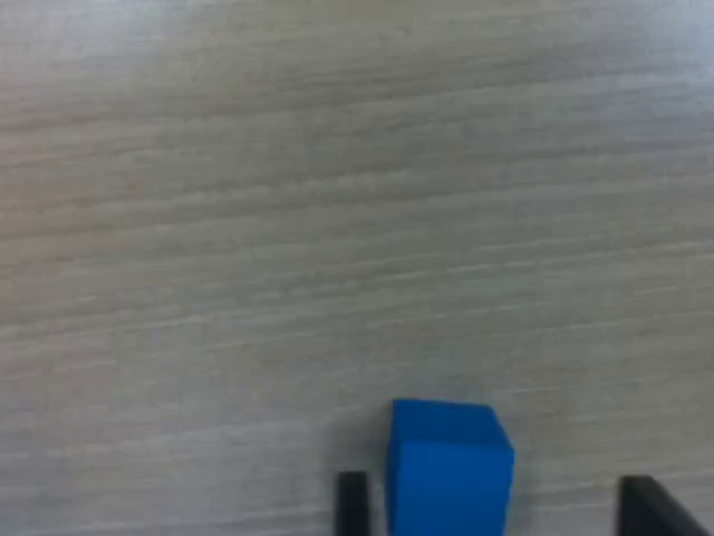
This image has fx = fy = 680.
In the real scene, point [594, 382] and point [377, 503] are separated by 65 mm, point to point.
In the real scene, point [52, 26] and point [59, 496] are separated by 115 mm, point to point.
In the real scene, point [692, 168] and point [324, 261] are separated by 92 mm, point to point.
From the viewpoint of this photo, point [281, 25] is 156 mm away.
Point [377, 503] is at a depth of 181 mm.
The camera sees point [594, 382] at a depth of 177 mm.
